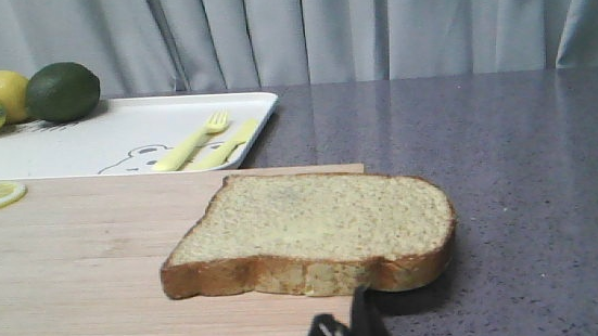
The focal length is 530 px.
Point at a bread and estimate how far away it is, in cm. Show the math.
Pixel: (301, 234)
Endpoints: (184, 237), (454, 231)
Apparent size = √((454 - 184)² + (237 - 231)²) = 270 px
Actual size ≈ 14.0 cm
Depth = focal length · actual size / apparent size = 530 · 14.0 / 270 = 27.5 cm
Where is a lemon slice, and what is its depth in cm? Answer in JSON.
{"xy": [9, 196], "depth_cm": 38.7}
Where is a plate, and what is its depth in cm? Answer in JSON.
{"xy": [127, 132], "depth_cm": 58.2}
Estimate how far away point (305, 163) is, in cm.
47.2
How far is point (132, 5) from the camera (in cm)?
70.8
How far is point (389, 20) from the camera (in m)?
0.714
